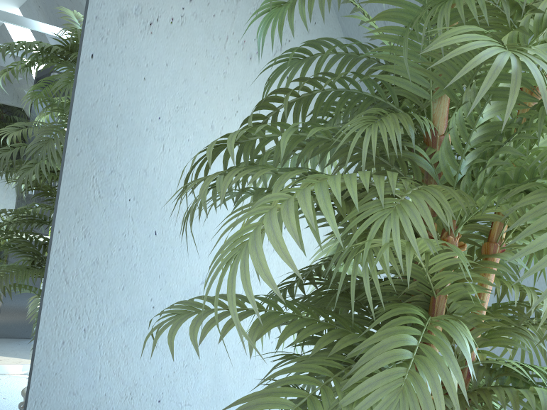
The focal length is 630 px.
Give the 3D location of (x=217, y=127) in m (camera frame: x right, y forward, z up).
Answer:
(-0.17, 1.98, 0.24)

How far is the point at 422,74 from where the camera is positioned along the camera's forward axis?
3.36 ft

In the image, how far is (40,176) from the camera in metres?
1.74

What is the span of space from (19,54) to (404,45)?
1.13 meters

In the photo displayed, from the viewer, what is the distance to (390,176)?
2.68 ft

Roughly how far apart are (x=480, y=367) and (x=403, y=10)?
23.7 inches

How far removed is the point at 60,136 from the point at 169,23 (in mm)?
460

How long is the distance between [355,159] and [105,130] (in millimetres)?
984

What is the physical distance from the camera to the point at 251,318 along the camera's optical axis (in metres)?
2.09

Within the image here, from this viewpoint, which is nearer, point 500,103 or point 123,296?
point 500,103

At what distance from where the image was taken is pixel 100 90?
179cm

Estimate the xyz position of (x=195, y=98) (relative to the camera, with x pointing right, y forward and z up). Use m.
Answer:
(-0.24, 1.94, 0.32)

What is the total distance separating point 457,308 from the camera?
3.23 feet

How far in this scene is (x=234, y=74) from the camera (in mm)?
2004

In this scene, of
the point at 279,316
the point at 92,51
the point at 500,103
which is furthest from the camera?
the point at 92,51

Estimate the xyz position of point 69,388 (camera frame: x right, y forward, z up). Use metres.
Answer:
(-0.57, 1.79, -0.52)

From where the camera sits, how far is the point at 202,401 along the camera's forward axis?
2016 millimetres

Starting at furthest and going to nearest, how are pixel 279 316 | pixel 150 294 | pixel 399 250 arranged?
pixel 150 294, pixel 279 316, pixel 399 250

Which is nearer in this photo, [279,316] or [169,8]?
[279,316]

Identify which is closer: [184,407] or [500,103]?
[500,103]

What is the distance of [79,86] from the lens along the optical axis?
1.76m

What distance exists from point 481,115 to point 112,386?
1.38 metres

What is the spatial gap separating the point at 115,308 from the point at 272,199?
4.05 ft
